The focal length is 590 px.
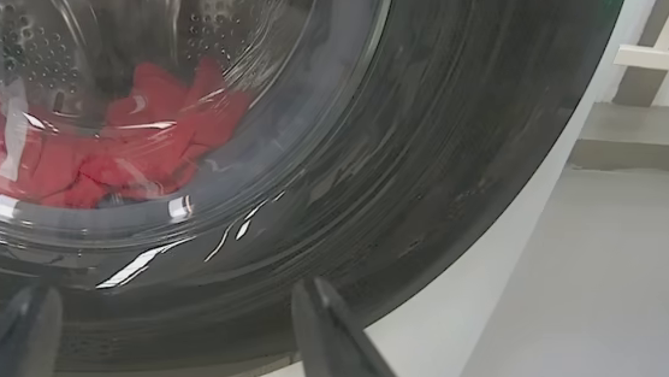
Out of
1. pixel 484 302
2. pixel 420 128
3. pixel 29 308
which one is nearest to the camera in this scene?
pixel 29 308

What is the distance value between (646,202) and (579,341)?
60.6cm

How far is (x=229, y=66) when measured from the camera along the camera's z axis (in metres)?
0.367

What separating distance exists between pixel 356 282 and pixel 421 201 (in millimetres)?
58

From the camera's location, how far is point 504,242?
42.9cm

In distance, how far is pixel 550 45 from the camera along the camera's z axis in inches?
12.06

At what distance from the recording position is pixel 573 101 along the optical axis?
0.318 meters

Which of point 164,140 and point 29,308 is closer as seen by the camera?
point 29,308

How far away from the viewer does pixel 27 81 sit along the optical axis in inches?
14.01

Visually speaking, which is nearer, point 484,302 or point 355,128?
point 355,128

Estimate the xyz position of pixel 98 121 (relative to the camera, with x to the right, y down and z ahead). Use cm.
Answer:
(-15.6, -4.6, 37.3)

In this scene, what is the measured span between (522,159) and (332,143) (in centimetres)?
9.7

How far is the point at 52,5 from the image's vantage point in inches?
13.14

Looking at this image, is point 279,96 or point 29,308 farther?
point 279,96

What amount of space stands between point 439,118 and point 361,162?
4.5 centimetres

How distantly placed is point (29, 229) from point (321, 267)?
0.591 ft

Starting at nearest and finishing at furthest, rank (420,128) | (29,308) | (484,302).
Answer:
(29,308), (420,128), (484,302)

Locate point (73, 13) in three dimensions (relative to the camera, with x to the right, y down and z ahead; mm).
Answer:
(-157, -108, 340)

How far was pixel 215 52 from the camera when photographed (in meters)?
0.363

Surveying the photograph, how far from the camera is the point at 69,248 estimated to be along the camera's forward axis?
13.43 inches

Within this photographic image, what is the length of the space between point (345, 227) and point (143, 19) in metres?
0.175

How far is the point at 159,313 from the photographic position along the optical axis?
33.7cm

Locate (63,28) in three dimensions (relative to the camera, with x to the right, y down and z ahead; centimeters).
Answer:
(-16.5, -10.1, 34.3)
